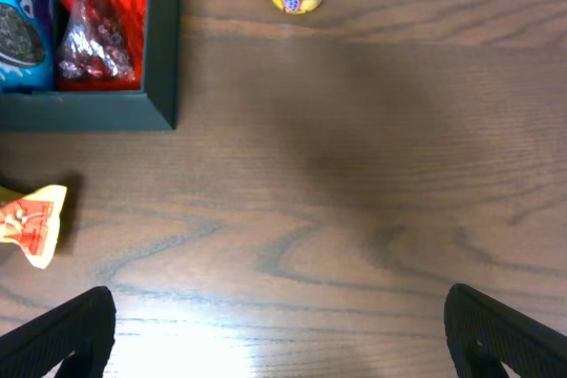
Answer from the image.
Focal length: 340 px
How far and in which direction is the blue mint packet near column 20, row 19 from the gripper's fingertips? Give it as x, y, z in inches using camera axes x right, y down, z forward. -> -7.2, -6.2, 5.9
